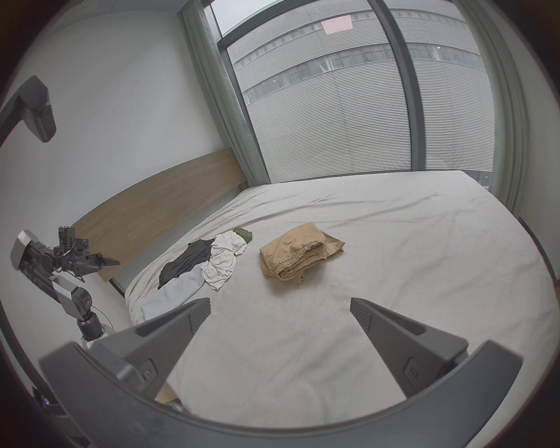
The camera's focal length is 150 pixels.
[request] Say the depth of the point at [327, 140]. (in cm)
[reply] around 112.9 cm
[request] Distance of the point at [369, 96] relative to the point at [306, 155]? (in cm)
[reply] around 71.8 cm
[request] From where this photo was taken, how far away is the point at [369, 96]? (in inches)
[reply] around 31.8 in
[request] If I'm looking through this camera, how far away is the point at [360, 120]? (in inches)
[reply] around 36.9 in
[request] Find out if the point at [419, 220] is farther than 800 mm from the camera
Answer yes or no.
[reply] no
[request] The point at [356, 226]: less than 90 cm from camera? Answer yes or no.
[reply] yes
